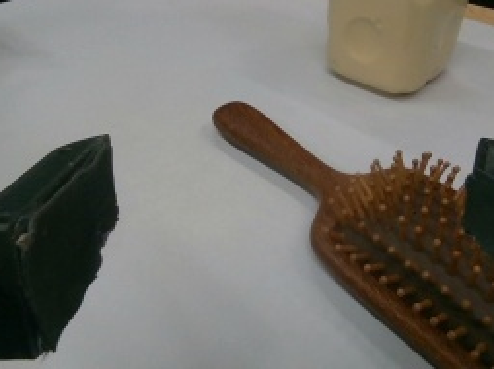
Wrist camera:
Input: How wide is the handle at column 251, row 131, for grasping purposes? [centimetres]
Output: About 2.2 centimetres
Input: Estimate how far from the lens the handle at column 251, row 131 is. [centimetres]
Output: About 27.0 centimetres
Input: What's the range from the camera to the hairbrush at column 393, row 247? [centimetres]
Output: About 18.1 centimetres
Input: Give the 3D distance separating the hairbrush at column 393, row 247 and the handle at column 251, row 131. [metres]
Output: About 0.118 metres
